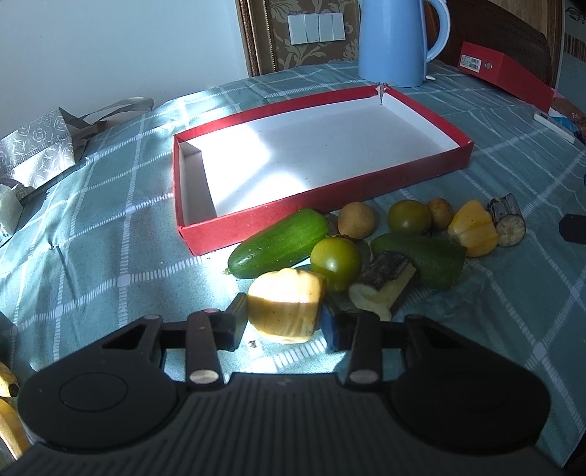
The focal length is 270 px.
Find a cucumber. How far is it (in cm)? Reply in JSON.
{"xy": [278, 240], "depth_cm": 18.4}
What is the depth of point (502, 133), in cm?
32.4
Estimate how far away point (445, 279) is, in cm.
15.3
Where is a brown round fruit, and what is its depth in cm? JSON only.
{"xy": [356, 220], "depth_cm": 19.9}
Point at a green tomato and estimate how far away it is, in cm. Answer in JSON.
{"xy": [336, 258], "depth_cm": 16.7}
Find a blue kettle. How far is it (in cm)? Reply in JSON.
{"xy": [394, 40], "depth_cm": 40.8}
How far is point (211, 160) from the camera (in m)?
0.313
